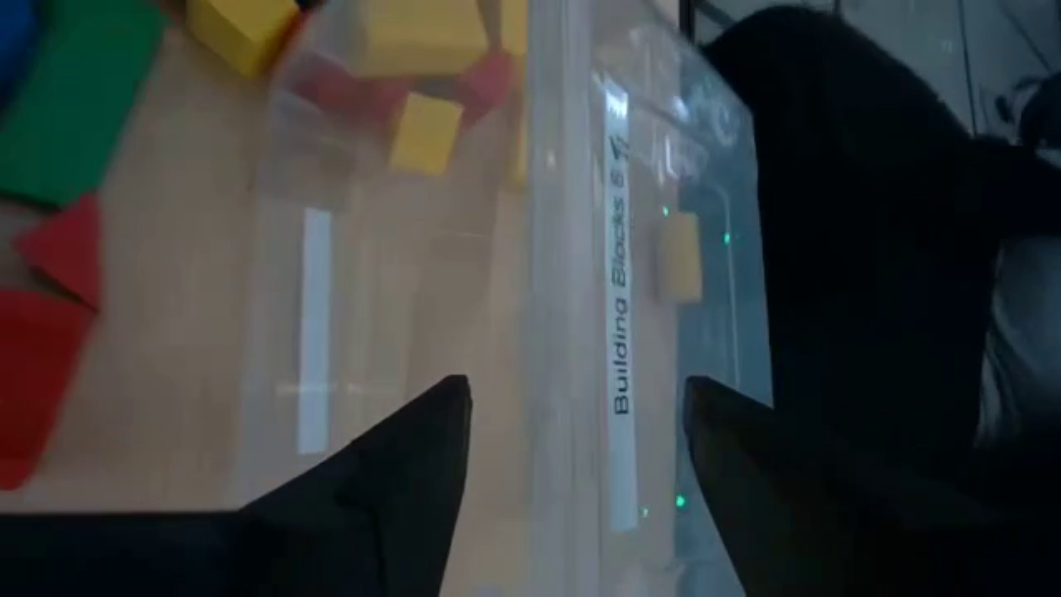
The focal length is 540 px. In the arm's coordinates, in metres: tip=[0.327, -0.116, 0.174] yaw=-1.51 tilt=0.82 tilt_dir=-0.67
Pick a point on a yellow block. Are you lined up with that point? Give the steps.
Yellow block: at (428, 123)
Where the gripper would land if it went straight down: (334, 414)
Error right in the image ~ 0.029 m
Error up in the image ~ 0.153 m
Image right, in the arm's axes = (cos(yaw), sin(yaw)) = (cos(-1.51), sin(-1.51)) = (0.061, -0.998)
Image up, in the arm's axes = (-sin(yaw), cos(yaw)) = (0.998, 0.061)
Move = error right * image right + error up * image up = 0.029 * (0.061, -0.998) + 0.153 * (0.998, 0.061) = (0.154, -0.020) m
Target = tip + move = (0.327, -0.116) + (0.154, -0.020) = (0.481, -0.136) m
Distance to move = sqrt(0.154**2 + (-0.020)**2) = 0.155 m
Lined up (within 0.02 m)? 0.155 >= 0.02, so no
